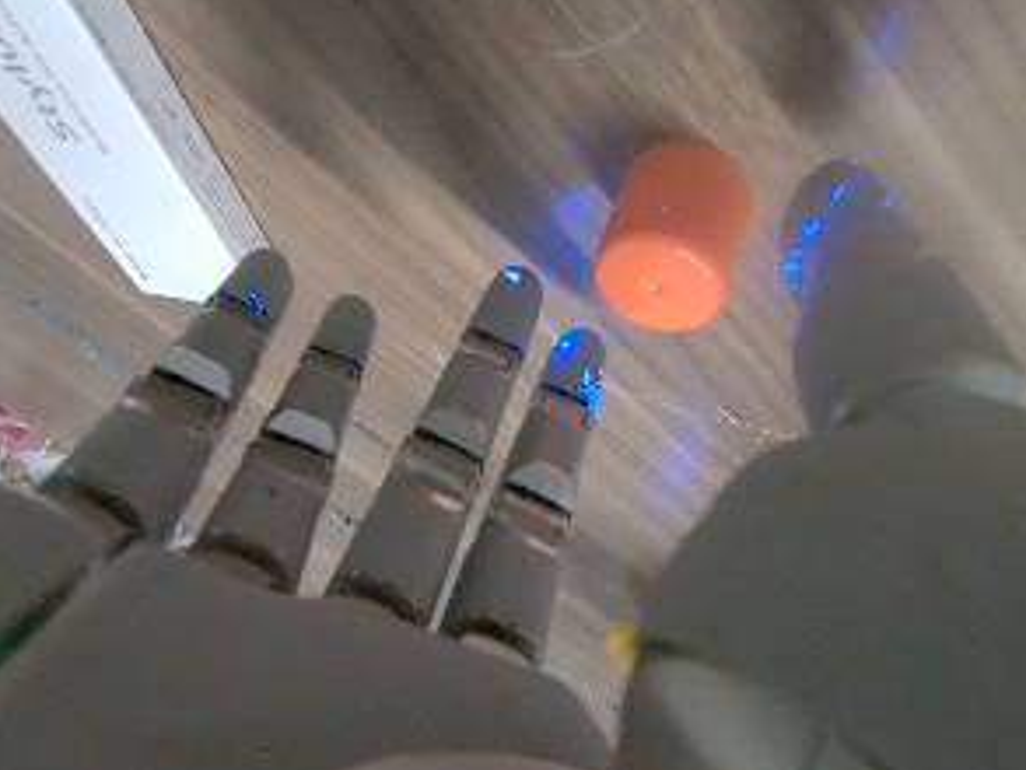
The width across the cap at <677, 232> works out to 2.5 cm.
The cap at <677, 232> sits 14.2 cm from the camera.
